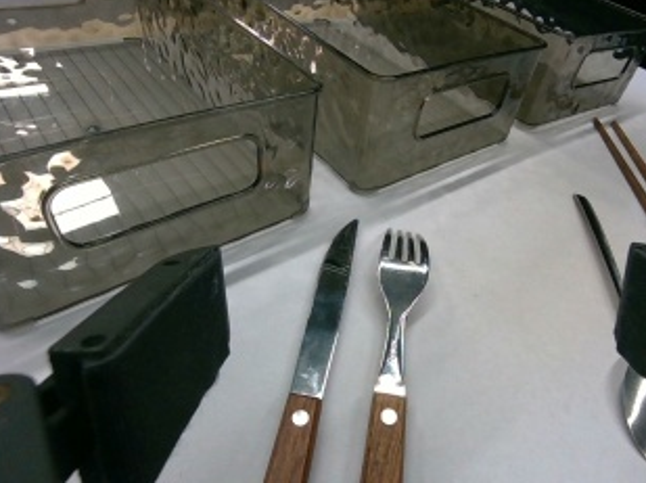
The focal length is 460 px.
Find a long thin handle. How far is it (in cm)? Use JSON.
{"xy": [300, 425], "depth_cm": 16.4}
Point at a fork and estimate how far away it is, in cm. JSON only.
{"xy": [404, 266], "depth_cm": 22.4}
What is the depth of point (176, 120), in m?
0.169
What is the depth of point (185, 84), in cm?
33.5
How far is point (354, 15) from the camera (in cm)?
46.6
